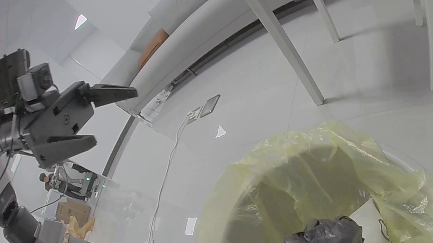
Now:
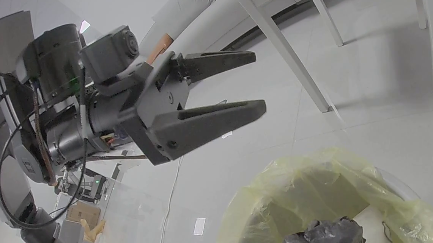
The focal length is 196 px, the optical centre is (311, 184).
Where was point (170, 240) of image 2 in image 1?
[159, 237]
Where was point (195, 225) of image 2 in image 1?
[186, 225]
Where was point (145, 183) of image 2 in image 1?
[136, 181]
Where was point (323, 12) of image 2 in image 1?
[321, 8]
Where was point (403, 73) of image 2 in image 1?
[399, 68]
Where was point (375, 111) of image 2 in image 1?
[371, 103]
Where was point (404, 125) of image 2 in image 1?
[400, 117]
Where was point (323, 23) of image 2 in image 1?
[320, 19]
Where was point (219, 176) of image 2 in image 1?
[210, 170]
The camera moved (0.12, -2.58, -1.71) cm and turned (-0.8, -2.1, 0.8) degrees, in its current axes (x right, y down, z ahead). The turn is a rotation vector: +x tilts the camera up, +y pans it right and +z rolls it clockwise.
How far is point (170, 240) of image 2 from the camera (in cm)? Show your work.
Same point in image 1: (159, 237)
Lens distortion: too large to triangulate
Depth by eye ≈ 77.1 cm
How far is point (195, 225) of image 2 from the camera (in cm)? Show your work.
Same point in image 1: (186, 225)
Lens distortion: too large to triangulate
Depth by eye ≈ 70.9 cm
